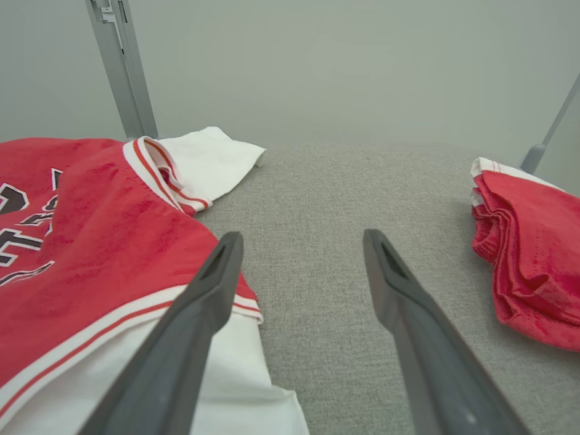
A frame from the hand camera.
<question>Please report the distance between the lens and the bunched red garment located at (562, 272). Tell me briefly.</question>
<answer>Close to 179 millimetres.</answer>
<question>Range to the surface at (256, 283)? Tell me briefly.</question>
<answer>208 millimetres from the camera.</answer>
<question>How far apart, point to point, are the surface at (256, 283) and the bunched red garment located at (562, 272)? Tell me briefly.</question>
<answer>190 millimetres or so.</answer>
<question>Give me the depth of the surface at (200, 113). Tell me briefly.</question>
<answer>Roughly 666 millimetres from the viewpoint.</answer>
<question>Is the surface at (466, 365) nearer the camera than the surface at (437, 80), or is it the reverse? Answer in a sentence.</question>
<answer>The surface at (466, 365) is closer.</answer>
